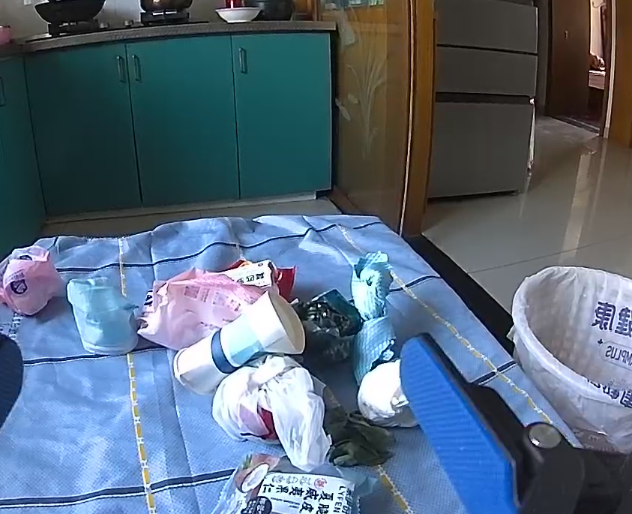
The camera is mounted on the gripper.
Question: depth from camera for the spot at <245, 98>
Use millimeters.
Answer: approx. 1798 millimeters

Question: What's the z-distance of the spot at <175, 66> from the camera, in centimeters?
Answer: approx. 164.5 centimeters

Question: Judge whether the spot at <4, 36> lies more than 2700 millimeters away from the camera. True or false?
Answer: false

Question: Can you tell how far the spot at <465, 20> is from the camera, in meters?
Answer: approx. 1.777 meters

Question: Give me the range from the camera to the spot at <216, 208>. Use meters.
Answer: approx. 1.955 meters

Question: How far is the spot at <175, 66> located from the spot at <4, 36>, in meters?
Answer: approx. 0.691 meters

